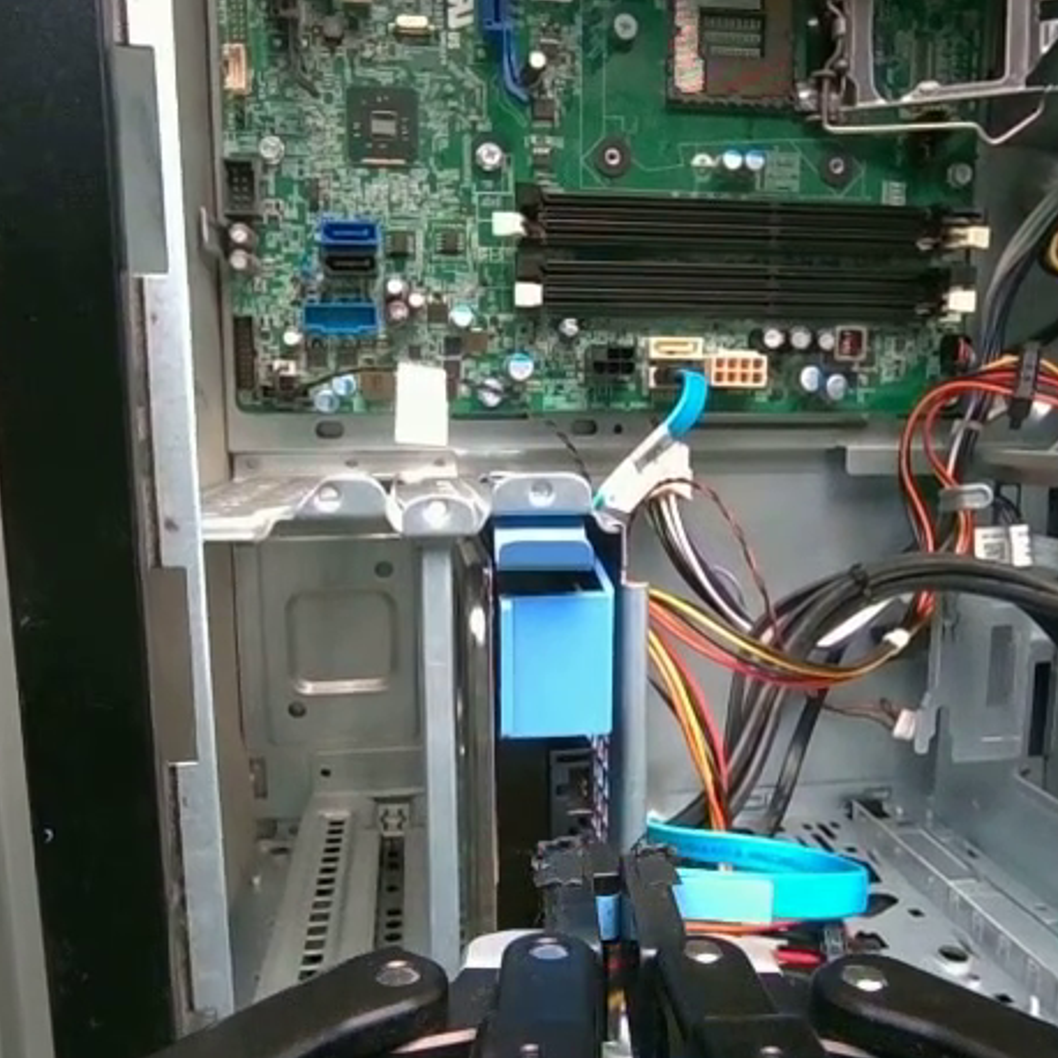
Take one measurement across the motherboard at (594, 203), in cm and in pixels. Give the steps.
Actual span ≈ 24.3 cm
Edge pixels: (220, 203), (969, 203)
Span in pixels = 969 - 220 = 749 px
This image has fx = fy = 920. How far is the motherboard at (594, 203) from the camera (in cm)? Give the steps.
Distance from the camera = focal length · actual span / span in pixels = 920 · 24.3 / 749 = 29.8 cm
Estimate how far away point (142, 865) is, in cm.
14.3
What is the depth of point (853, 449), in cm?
31.9
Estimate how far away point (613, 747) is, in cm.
17.9
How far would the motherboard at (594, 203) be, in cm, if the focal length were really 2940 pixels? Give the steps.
Distance from the camera = focal length · actual span / span in pixels = 2940 · 24.3 / 749 = 95.4 cm
